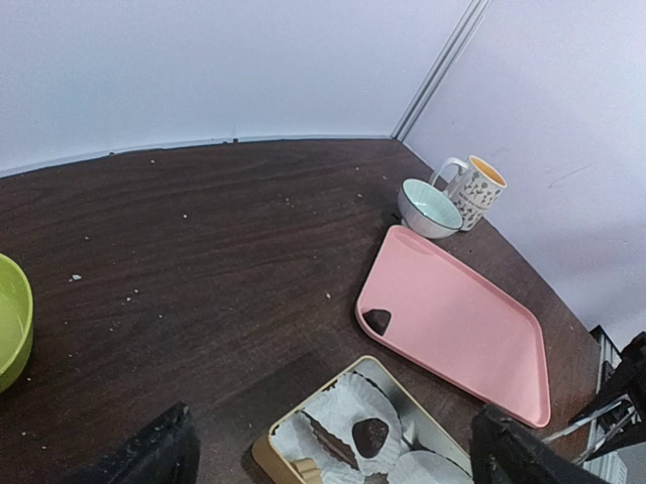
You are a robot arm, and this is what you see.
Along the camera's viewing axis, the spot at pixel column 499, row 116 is 684 mm out.
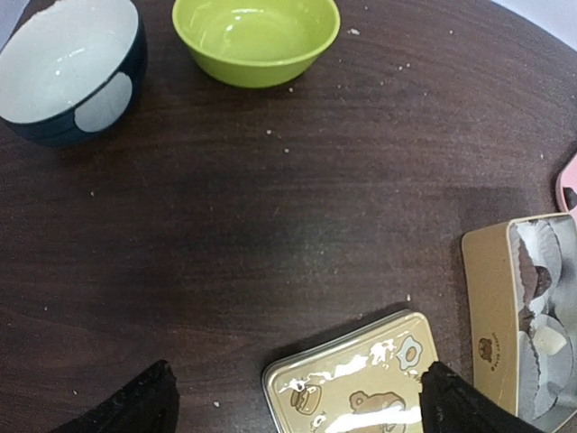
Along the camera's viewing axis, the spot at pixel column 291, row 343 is 181 mm out.
